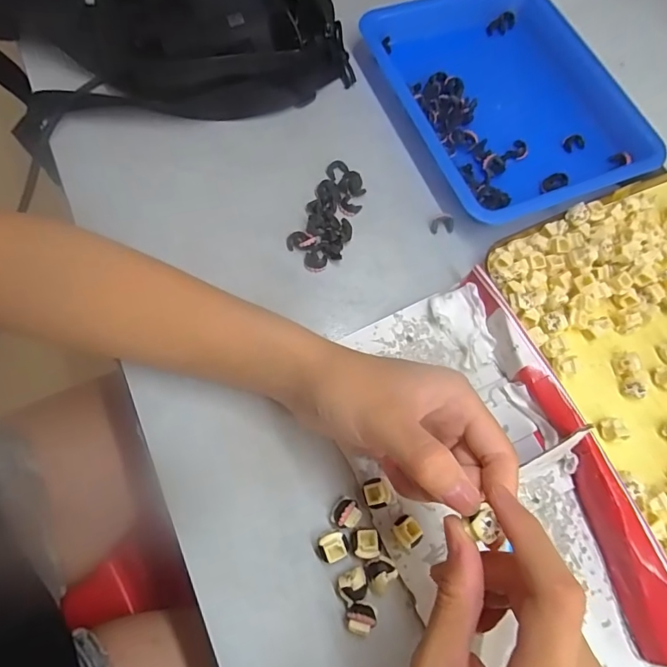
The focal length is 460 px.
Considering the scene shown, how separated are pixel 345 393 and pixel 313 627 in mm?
134

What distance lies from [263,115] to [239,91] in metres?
0.026

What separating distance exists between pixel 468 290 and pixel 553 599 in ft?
0.625

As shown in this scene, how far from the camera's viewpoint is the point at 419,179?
345 mm

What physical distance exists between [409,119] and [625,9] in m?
0.267

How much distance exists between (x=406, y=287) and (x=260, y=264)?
0.339ft

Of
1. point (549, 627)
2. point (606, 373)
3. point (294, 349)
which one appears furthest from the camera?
point (606, 373)

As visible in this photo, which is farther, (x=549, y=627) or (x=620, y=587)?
(x=620, y=587)

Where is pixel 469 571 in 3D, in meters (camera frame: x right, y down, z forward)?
(0.053, 0.093, 0.179)

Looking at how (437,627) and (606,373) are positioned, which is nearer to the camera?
(437,627)

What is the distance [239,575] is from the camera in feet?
0.828

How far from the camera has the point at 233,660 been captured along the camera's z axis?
241 mm

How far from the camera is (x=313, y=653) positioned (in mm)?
243

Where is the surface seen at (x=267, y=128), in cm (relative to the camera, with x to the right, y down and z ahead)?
(-5.2, -16.0, 35.9)

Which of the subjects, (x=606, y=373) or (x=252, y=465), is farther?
(x=606, y=373)

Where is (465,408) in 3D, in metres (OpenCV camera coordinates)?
(0.063, 0.036, 0.218)

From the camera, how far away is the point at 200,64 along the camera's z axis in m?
0.315

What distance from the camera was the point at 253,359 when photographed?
240 millimetres

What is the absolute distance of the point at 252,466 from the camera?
27.3 cm

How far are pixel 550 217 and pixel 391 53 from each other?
0.192 m

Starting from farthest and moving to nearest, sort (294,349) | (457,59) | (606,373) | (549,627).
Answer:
1. (457,59)
2. (606,373)
3. (294,349)
4. (549,627)

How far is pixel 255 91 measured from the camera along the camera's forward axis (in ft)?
1.129

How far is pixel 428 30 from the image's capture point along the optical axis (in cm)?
38.4
